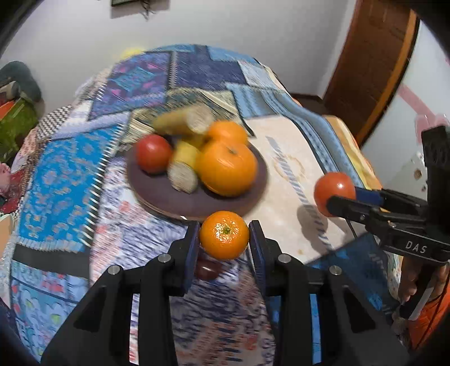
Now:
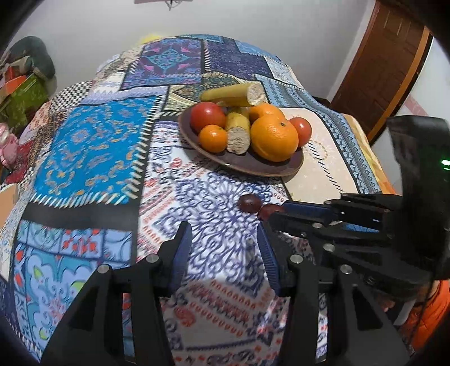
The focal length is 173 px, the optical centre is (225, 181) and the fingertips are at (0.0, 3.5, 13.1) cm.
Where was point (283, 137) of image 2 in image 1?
[232, 169]
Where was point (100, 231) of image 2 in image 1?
[63, 275]
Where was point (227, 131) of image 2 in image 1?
[170, 167]
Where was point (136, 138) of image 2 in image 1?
[91, 180]
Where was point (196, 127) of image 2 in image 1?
[141, 165]
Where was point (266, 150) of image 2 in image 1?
[213, 186]
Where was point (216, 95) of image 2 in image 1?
[165, 123]
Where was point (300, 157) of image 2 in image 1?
[264, 185]
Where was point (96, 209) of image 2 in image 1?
[60, 256]
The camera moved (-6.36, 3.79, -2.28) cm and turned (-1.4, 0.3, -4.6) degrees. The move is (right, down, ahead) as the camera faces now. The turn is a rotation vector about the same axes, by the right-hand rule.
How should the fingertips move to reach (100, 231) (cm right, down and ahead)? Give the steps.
In image 1: (63, 275)
Lens distortion: too large to triangulate
Estimated depth ~ 12.4 cm
Right of the camera ~ -11.5 cm
Down from the camera ~ 4.6 cm
From the fingertips = (right, down, depth) - fingertips = (-11.5, 4.6, 12.4) - (0.0, 3.5, 13.1) = (-11.5, 1.1, -0.7) cm
Between the fingers? no
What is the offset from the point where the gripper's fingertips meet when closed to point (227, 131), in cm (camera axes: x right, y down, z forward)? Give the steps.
In image 1: (170, 167)
Lens distortion: small
Corrected for the turn = (170, 167) rotated by (1.4, -0.3, 4.6) degrees = (170, 158)
Disparity in x = 170 - 227 = -57 px
Pixels from centre = 170 - 225 = -55 px
Depth = (focal length * move right - pixels from centre * move ahead) / disparity = (173 * (-6.36) - (-55) * (-2.28)) / (-57) = (-1100.28 - 125.4) / (-57) = -1225.68 / (-57) = 21.5 cm
Right of the camera ~ 0.2 cm
Down from the camera ~ -6.4 cm
From the fingertips = (right, down, depth) - fingertips = (0.2, -6.4, 21.5) - (0.0, 3.5, 13.1) = (0.2, -9.9, 8.4) cm
Between the fingers? no
